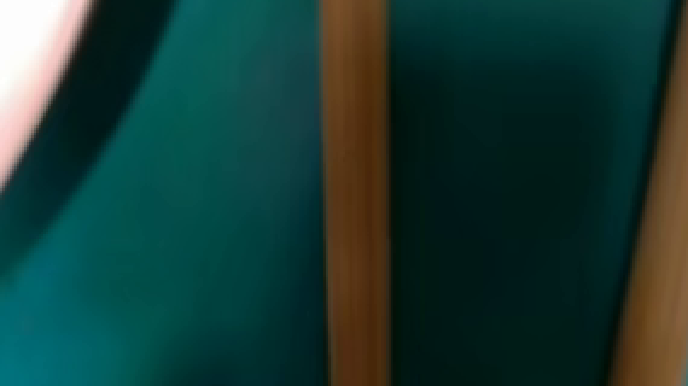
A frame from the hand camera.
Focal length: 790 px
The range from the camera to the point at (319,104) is 0.091 m.
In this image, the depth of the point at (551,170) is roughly 0.090 m.
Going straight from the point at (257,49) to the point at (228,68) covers 0.004 m.
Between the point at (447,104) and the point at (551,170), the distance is 0.014 m.
